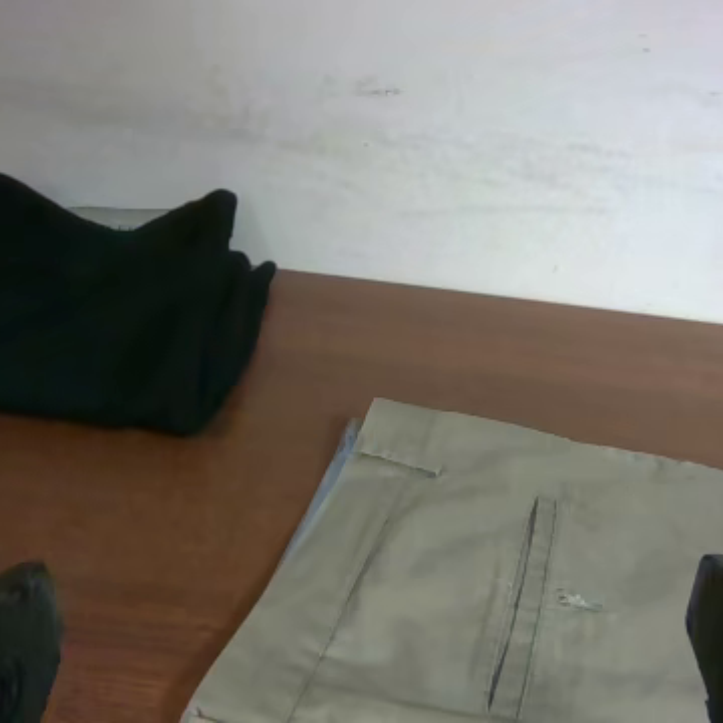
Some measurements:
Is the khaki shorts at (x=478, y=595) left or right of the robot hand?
Right

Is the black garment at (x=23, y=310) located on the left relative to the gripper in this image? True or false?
True

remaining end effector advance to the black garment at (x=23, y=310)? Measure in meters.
Approximately 0.352 m

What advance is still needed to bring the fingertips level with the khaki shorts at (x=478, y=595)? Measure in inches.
Approximately 6.4 in

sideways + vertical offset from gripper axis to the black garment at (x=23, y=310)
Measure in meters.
Left 0.250 m, down 0.094 m

